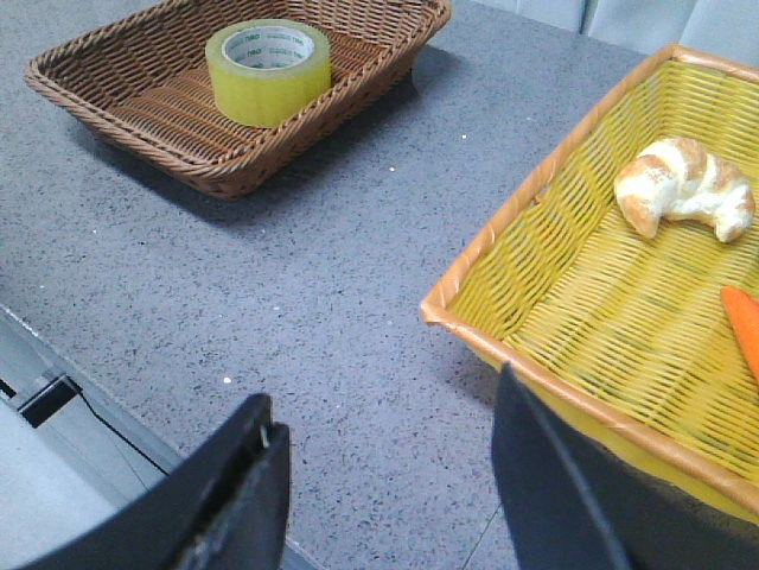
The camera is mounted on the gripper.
The approach depth from the fingertips to the yellow basket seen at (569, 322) is about 25 centimeters.
The forward offset of the croissant from the gripper's fingertips along the tool axis is 33 centimeters.
The side-to-side move that centers the gripper on the croissant is 22 centimeters right.
The side offset from the fingertips to the yellow basket works out to 12 centimeters right.
